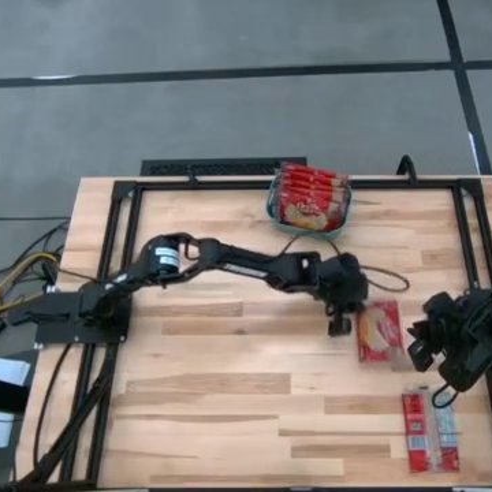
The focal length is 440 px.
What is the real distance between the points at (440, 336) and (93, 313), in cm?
69.2
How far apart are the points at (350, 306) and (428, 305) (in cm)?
22.5
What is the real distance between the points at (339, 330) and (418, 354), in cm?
19.9
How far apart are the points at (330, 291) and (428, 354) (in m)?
0.240
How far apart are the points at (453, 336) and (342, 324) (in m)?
0.241
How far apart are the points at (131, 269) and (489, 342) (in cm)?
64.4
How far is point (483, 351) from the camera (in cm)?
70.5
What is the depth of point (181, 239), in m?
0.791
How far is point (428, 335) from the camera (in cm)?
83.8
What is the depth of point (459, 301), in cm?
86.0
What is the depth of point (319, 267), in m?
0.890
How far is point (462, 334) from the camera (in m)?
0.775
